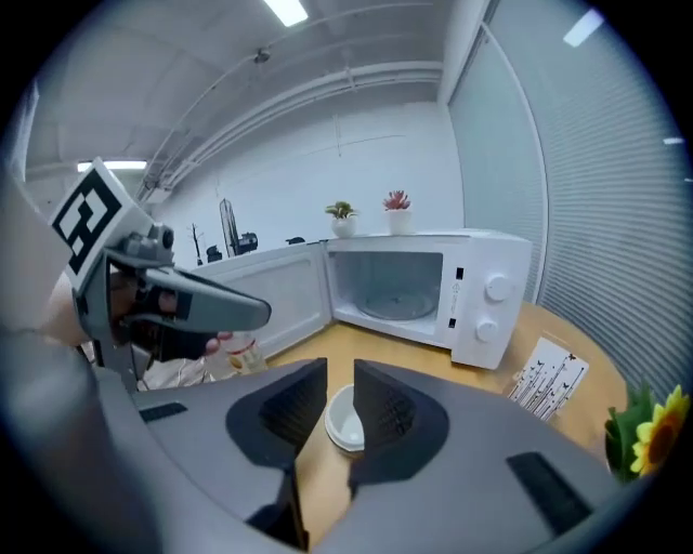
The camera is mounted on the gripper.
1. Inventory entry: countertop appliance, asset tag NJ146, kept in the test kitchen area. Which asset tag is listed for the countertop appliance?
NJ146
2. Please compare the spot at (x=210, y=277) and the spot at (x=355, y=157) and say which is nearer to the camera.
The spot at (x=210, y=277) is closest.
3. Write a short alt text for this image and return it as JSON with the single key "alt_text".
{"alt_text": "Fisheye view past gripper jaws of an open white microwave on a wooden table, with two small potted plants on top"}
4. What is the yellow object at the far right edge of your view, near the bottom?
It is a sunflower, seemingly artificial, with green leaves.
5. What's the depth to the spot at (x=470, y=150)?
It's 41.9 inches away.
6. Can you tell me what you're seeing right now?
I see a wooden table with an open, empty white microwave, a white bowl or cup between my gripper's jaws, and another gripper with a black-and-white marker held on the left.
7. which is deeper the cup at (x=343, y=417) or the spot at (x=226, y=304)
The cup at (x=343, y=417) lies farther out.
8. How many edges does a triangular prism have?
Nine edges
